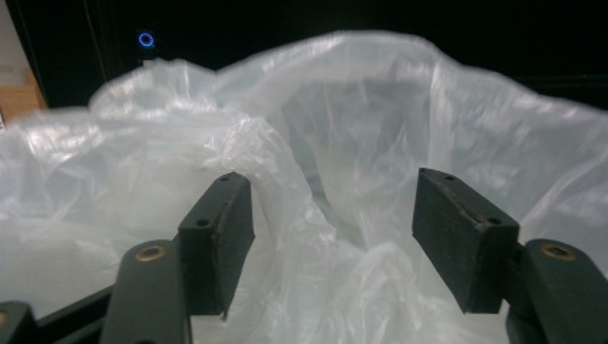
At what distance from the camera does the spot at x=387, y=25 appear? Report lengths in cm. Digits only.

108

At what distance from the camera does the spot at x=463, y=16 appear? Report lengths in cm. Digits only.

102

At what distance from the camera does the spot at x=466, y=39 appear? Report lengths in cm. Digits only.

104

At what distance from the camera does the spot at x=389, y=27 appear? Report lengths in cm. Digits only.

108

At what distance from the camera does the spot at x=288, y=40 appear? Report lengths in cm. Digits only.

118

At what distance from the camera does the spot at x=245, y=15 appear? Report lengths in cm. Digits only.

121

